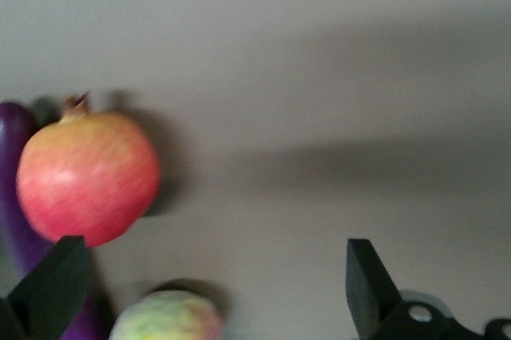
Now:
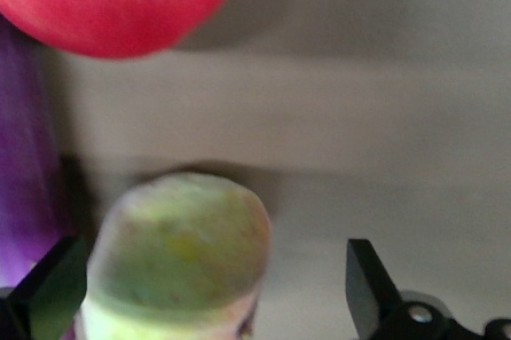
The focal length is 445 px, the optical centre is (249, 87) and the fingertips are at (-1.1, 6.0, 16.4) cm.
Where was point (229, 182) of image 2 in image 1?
[186, 293]
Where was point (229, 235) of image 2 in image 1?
[177, 330]
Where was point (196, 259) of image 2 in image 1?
out of view
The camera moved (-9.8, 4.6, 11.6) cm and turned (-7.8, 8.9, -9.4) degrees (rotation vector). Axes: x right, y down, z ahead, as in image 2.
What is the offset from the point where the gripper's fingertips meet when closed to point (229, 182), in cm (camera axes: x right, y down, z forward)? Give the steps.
Same point in image 1: (186, 293)
Lens distortion: small
With the camera's turn undone = (186, 293) rotated by (7.8, -8.9, 9.4) degrees = (91, 212)
Disparity in x = 91 - 229 = -138 px
Pixels from centre = 91 - 249 = -158 px
Depth = (focal length · move right - pixels from centre · move ahead) / disparity = (445 · (-9.8) - (-158) · 11.6) / (-138) = (-4361 - (-1832.8)) / (-138) = -2528.2 / (-138) = 18.3 cm
Right of the camera = (x - centre x) · depth / focal length = (229 - 249) · 18.3 / 445 = -0.8 cm
Down from the camera = (y - centre y) · depth / focal length = (182 - 87) · 18.3 / 445 = 3.9 cm
Offset = (right, down, depth) - fingertips = (-0.8, 3.9, 18.3) - (-1.1, 6.0, 16.4) = (0.3, -2.1, 1.9) cm
Between the fingers? no
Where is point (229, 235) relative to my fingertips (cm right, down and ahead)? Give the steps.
Same point in image 1: (177, 330)
Lens distortion: small
With the camera's turn undone = (177, 330) rotated by (7.8, -8.9, 9.4) degrees = (77, 245)
Disparity in x = 77 - 229 = -152 px
Pixels from centre = 77 - 249 = -172 px
Depth = (focal length · move right - pixels from centre · move ahead) / disparity = (445 · (-9.8) - (-172) · 11.6) / (-152) = (-4361 - (-1995.2)) / (-152) = -2365.8 / (-152) = 15.6 cm
Right of the camera = (x - centre x) · depth / focal length = (229 - 249) · 15.6 / 445 = -0.7 cm
Down from the camera = (y - centre y) · depth / focal length = (235 - 87) · 15.6 / 445 = 5.2 cm
Offset = (right, down, depth) - fingertips = (-0.7, 5.2, 15.6) - (-1.1, 6.0, 16.4) = (0.4, -0.8, -0.8) cm
Between the fingers? yes
